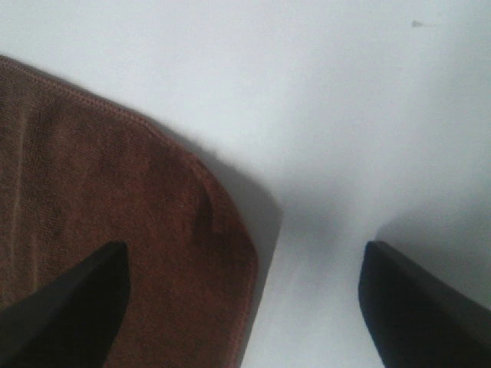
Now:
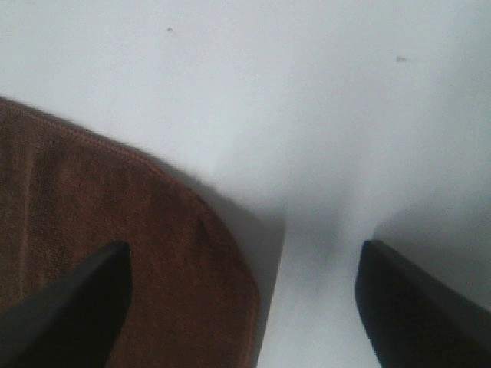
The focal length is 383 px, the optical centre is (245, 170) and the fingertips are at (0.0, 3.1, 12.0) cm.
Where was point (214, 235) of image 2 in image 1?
[214, 200]
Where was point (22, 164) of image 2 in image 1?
[15, 123]
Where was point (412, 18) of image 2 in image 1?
out of view
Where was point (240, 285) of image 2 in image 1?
[238, 250]
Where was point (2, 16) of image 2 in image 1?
out of view
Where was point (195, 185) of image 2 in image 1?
[196, 150]
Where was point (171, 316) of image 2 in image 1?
[167, 282]
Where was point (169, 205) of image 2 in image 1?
[169, 170]
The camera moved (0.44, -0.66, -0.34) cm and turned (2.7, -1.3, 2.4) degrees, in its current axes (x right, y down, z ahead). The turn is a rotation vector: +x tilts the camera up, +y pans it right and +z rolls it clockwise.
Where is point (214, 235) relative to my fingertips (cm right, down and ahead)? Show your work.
Match in image 1: (214, 200)
Lens distortion: small
With the camera's turn undone = (214, 200) rotated by (-2.7, 1.3, -2.4) degrees = (224, 219)
Parallax in y = 219 - 235 = -16 px
Pixels from centre = 219 - 170 = 49 px
Depth = (focal length · move down - pixels from centre · move ahead) / parallax = (383 · (-0.66) - 49 · (-0.34)) / (-16) = (-252.78 - (-16.66)) / (-16) = -236.12 / (-16) = 14.8 cm
Right of the camera = (x - centre x) · depth / focal length = (214 - 245) · 14.8 / 383 = -1.2 cm
Down from the camera = (y - centre y) · depth / focal length = (235 - 170) · 14.8 / 383 = 2.5 cm
From the fingertips = (right, down, depth) - fingertips = (-1.2, 2.5, 14.8) - (0.0, 3.1, 12.0) = (-1.2, -0.6, 2.8) cm
Between the fingers? no
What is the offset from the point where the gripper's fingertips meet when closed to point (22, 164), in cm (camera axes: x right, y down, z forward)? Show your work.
Match in image 1: (15, 123)
Lens distortion: small
With the camera's turn undone = (15, 123) rotated by (-2.7, 1.3, -2.4) degrees = (26, 151)
Parallax in y = 151 - 164 = -13 px
Pixels from centre = 151 - 170 = -19 px
Depth = (focal length · move down - pixels from centre · move ahead) / parallax = (383 · (-0.66) - (-19) · (-0.34)) / (-13) = (-252.78 - 6.46) / (-13) = -259.24 / (-13) = 19.9 cm
Right of the camera = (x - centre x) · depth / focal length = (22 - 245) · 19.9 / 383 = -11.6 cm
Down from the camera = (y - centre y) · depth / focal length = (164 - 170) · 19.9 / 383 = -0.3 cm
From the fingertips = (right, down, depth) - fingertips = (-11.6, -0.3, 19.9) - (0.0, 3.1, 12.0) = (-11.6, -3.4, 7.9) cm
Between the fingers? no
